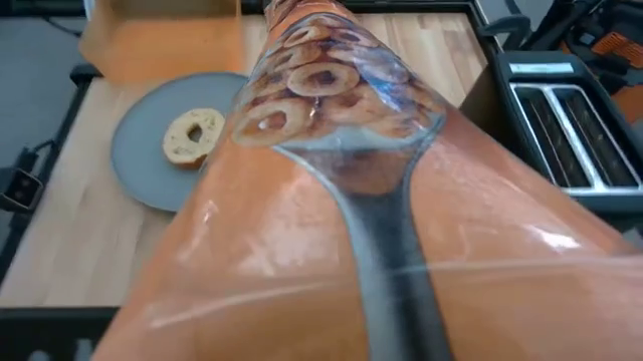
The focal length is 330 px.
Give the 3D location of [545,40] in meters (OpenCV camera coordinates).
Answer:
(0.924, -0.589, 1.333)

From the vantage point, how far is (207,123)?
50.0 cm

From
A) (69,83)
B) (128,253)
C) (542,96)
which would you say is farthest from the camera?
(69,83)

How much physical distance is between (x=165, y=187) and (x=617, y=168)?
0.529m

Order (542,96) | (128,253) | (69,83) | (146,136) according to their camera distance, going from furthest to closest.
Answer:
(69,83) → (146,136) → (128,253) → (542,96)

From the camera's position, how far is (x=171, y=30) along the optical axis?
0.639 metres

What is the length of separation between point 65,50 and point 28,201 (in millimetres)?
344

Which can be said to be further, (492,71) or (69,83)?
(69,83)

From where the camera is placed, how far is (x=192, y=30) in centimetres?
64.1

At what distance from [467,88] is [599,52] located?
1064 mm

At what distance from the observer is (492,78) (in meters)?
0.379

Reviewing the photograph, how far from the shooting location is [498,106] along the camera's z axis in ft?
1.199

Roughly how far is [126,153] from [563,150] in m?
0.558

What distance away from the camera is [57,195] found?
45.6 centimetres

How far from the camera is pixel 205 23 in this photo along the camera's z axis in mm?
652

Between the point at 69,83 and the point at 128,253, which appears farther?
the point at 69,83

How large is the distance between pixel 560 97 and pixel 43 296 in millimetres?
642

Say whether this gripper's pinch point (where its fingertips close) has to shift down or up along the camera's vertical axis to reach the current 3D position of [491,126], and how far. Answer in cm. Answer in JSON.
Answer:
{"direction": "up", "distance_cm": 8.4}

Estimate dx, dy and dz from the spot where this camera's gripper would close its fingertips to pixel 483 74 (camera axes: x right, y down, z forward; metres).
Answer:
(0.188, -0.151, 0.287)

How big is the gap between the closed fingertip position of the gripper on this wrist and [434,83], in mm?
547

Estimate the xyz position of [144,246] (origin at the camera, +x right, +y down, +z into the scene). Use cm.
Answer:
(-22.8, 8.1, 42.0)

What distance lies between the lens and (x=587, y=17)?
4.079ft

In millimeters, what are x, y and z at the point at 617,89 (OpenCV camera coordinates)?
(1118, -353, 1221)

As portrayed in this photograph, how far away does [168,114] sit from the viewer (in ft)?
1.728

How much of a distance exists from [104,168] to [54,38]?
362 mm

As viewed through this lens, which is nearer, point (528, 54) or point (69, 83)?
point (528, 54)

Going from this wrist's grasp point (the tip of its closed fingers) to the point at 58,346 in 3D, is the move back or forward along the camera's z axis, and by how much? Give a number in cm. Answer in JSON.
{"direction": "back", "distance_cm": 7.3}
